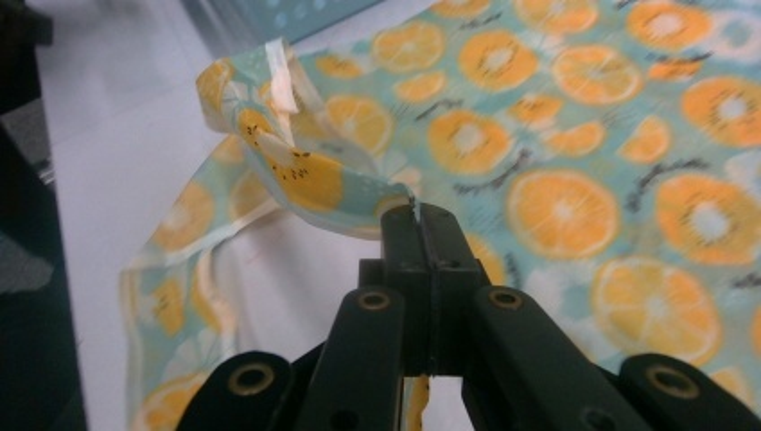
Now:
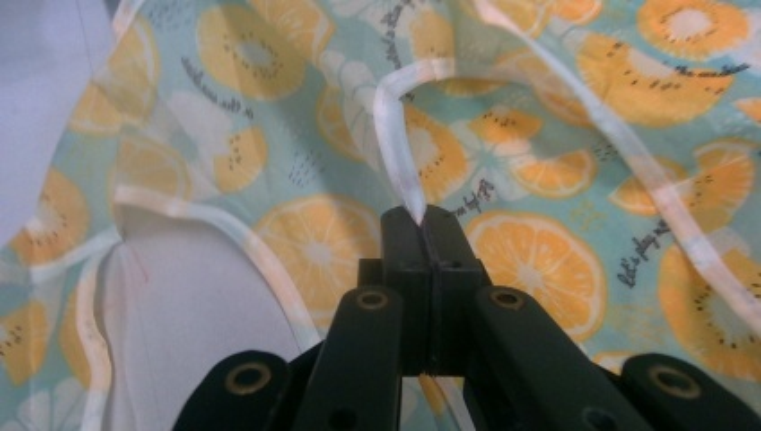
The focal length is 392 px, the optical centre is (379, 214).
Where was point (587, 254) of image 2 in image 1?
[604, 192]
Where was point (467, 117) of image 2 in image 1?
[505, 105]
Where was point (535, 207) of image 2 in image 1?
[563, 163]
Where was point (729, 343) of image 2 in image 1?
[707, 241]
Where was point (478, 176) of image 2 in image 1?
[518, 147]
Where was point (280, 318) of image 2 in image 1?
hidden
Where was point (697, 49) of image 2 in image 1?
[673, 43]
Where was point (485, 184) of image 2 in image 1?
[525, 151]
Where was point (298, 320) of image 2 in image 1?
hidden
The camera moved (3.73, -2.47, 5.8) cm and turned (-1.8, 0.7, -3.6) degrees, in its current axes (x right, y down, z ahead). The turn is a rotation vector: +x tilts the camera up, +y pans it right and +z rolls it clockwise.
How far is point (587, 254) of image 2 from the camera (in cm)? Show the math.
Match in image 1: (604, 192)
Lens distortion: small
Corrected for the turn = (604, 192) rotated by (1.8, -0.7, 3.6) degrees = (599, 194)
Parallax in y = 194 − 254 = -60 px
Pixels from centre = 194 − 214 = -20 px
Depth = (focal length × move down − pixels from centre × move ahead) / parallax = (392 × (-2.47) − (-20) × 5.8) / (-60) = (-968.24 − (-116)) / (-60) = -852.24 / (-60) = 14.2 cm
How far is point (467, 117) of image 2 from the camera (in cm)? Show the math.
Match in image 1: (505, 105)
Lens distortion: small
Corrected for the turn = (505, 105) rotated by (1.8, -0.7, 3.6) degrees = (508, 100)
Parallax in x = 508 − 467 = 41 px
Pixels from centre = 508 − 379 = 129 px
Depth = (focal length × move right − pixels from centre × move ahead) / parallax = (392 × 3.73 − 129 × 5.8) / 41 = (1462.16 − 748.2) / 41 = 713.96 / 41 = 17.4 cm
